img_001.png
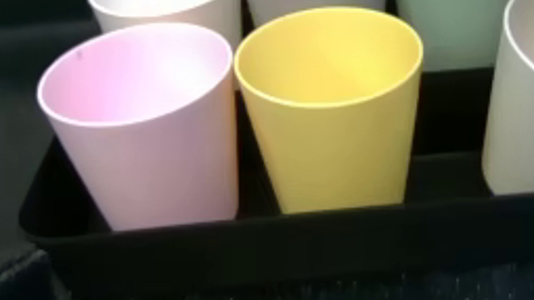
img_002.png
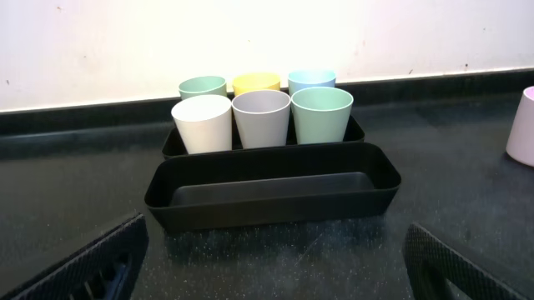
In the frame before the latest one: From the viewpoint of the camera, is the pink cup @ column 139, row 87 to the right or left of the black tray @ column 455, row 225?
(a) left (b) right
a
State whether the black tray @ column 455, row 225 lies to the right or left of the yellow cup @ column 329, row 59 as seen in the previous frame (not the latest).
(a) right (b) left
a
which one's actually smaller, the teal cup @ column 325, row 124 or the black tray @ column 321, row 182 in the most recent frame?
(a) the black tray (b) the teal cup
b
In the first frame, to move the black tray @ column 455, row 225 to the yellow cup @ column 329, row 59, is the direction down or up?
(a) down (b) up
b
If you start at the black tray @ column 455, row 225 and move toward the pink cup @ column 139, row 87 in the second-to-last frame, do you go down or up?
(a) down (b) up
b
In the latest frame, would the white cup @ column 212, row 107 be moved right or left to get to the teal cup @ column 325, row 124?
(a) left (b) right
b
